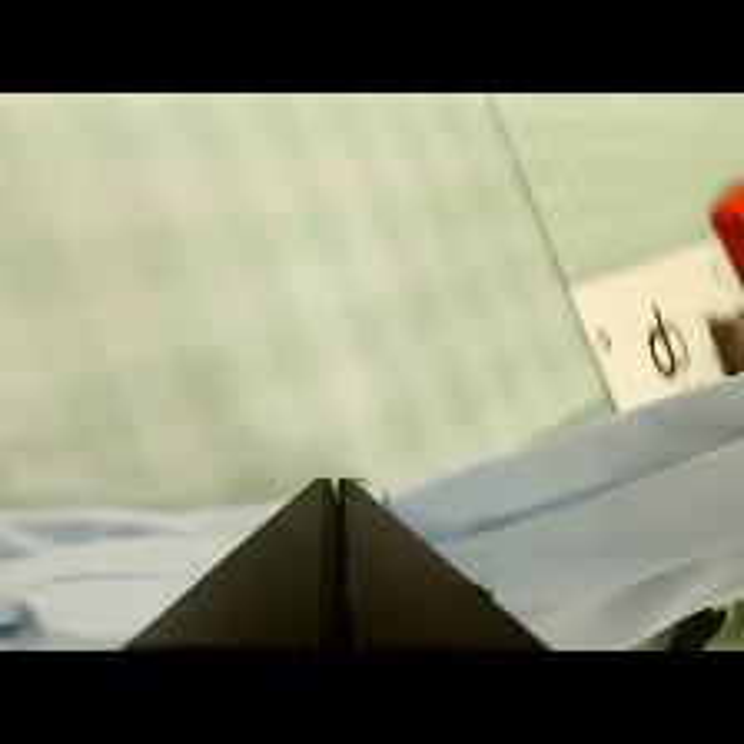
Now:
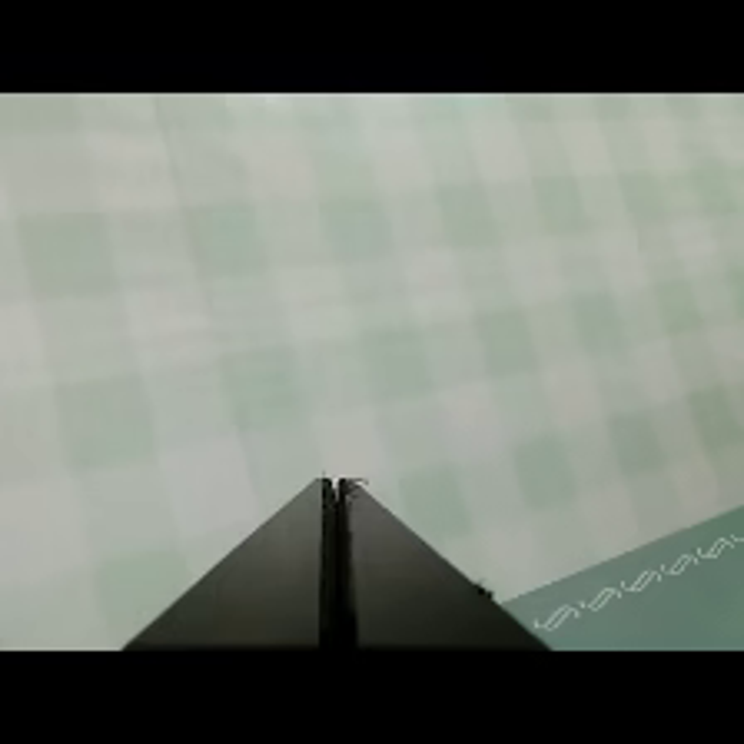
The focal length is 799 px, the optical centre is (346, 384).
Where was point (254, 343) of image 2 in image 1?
out of view
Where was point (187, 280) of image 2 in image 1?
out of view
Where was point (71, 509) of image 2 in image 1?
out of view
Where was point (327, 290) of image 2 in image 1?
out of view
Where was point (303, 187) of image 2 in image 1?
out of view
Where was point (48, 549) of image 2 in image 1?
out of view
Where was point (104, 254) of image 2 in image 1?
out of view
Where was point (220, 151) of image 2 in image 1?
out of view
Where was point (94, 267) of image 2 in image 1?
out of view
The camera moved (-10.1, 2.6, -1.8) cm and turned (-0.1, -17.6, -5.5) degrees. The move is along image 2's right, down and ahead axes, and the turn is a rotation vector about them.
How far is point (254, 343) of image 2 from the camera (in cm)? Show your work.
In image 1: out of view, so can't triangulate
Depth ≈ 39.4 cm
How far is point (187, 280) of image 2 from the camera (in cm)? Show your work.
In image 1: out of view, so can't triangulate
Depth ≈ 38.5 cm
